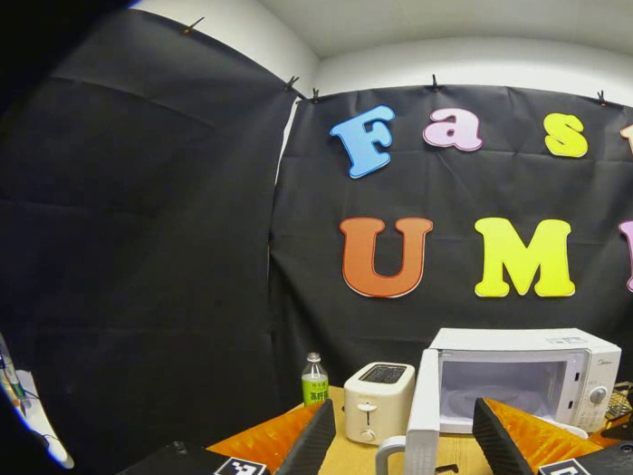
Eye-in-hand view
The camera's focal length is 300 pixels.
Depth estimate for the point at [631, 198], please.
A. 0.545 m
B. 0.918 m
A
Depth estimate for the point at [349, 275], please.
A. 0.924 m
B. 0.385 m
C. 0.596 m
A
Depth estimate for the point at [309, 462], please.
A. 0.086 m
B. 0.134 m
A
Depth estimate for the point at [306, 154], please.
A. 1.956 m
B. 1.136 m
B
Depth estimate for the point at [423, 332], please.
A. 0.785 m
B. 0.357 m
A
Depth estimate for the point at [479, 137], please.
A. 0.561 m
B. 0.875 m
B
